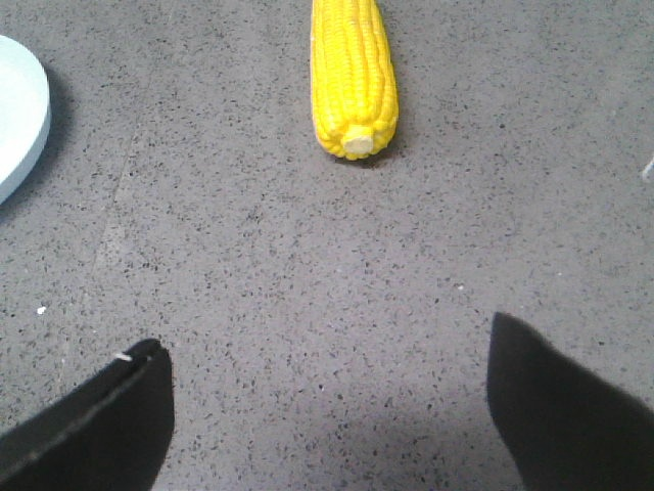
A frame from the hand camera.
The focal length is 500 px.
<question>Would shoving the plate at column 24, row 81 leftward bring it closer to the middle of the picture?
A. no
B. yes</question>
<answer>A.</answer>
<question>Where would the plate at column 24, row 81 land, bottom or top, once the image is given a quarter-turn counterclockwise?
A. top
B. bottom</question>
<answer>B.</answer>
